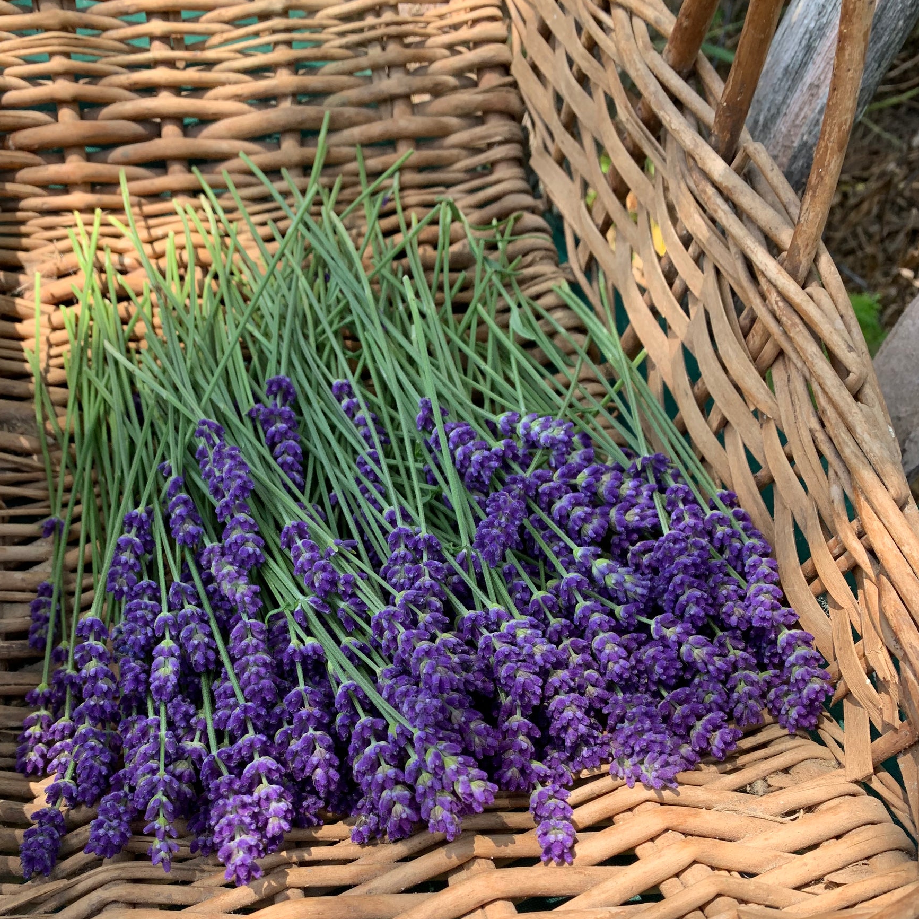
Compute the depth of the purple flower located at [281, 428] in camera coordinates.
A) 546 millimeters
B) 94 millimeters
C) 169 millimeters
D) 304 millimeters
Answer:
A
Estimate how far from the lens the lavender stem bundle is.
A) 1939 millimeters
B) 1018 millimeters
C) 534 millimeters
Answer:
C
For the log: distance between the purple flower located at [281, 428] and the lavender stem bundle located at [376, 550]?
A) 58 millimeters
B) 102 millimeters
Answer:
A
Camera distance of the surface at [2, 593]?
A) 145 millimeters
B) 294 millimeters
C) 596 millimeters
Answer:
C
